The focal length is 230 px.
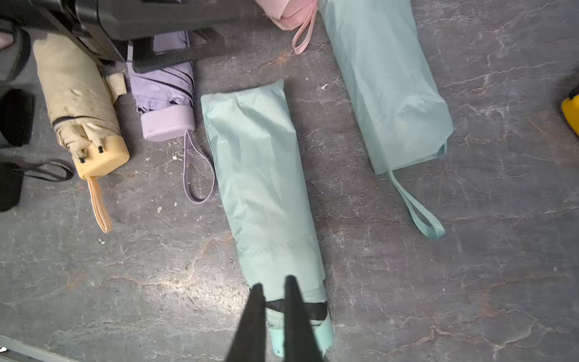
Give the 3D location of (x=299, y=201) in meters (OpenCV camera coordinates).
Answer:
(0.007, 0.016, 0.204)

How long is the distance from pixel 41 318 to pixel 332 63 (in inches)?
16.21

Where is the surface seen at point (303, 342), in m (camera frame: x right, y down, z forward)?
(0.004, 0.044, 0.070)

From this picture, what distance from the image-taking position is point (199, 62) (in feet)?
0.84

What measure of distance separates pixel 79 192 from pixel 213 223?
0.552 ft

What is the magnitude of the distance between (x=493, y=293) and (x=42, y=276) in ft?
1.50

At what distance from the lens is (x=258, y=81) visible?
0.25 meters

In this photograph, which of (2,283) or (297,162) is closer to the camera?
(297,162)

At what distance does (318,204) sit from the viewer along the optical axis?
23.4 centimetres

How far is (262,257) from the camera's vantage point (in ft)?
0.64

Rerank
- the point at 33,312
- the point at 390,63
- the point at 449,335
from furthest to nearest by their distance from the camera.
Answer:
the point at 33,312, the point at 449,335, the point at 390,63

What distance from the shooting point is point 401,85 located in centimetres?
19.4

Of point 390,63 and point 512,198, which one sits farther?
point 512,198

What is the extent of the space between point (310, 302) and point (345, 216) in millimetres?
80

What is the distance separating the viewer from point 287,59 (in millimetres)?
250

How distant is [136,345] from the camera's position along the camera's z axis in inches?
9.08

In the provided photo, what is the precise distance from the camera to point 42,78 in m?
0.21
